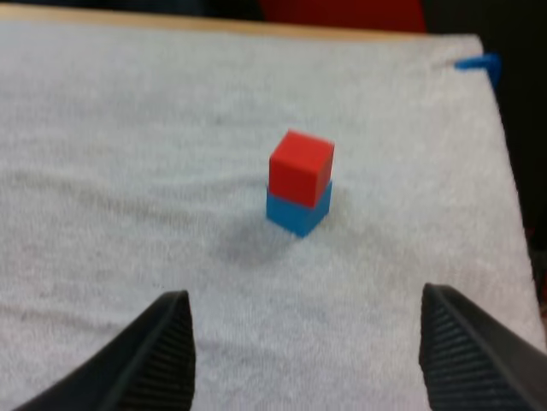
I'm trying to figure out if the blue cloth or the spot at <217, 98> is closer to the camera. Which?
not in view
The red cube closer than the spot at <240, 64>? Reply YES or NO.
YES
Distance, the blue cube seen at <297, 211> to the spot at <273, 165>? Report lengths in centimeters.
4.8 cm
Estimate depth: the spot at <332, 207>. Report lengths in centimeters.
46.8 cm
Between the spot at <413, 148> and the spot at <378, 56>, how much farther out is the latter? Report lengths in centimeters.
12.6 cm
